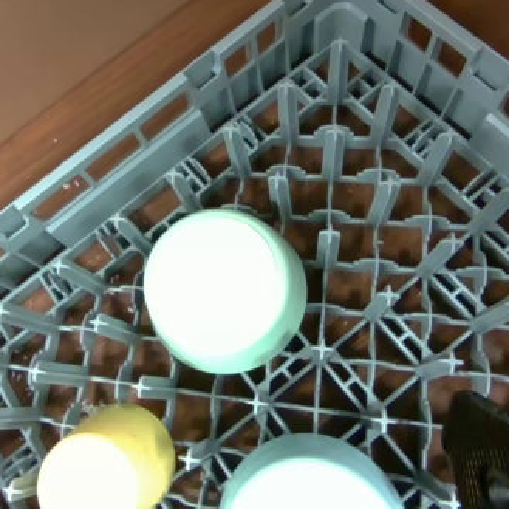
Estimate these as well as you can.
Q1. Report the distance the grey rack at (342, 135) lies ahead of the fingertips along the gripper's heading. I need it in metres.
A1. 0.322 m

Q2. Is the tool tip left of the grey rack at (342, 135)? Return a boolean.
A2. true

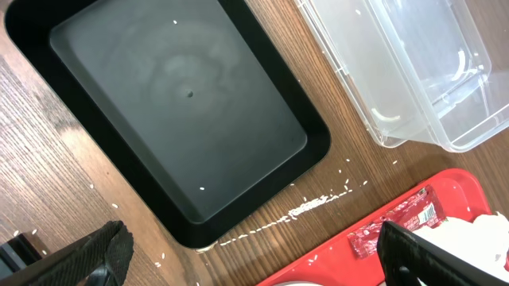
Q3. Report the distance the red wrapper at (417, 213) lies ahead of the fingertips along the gripper's heading. I need it in metres.
A3. 0.187 m

Q4. Is the tool tip left of the red wrapper at (417, 213)? Return a boolean.
A4. true

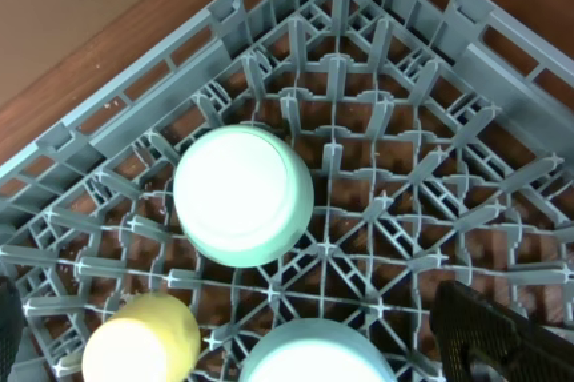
Q5. Report the distance the cup at (244, 184) lies ahead of the fingertips along the gripper's heading. I need it in metres.
A5. 0.213 m

Q6. Is the tool tip left of the cup at (244, 184)? Return a boolean.
A6. true

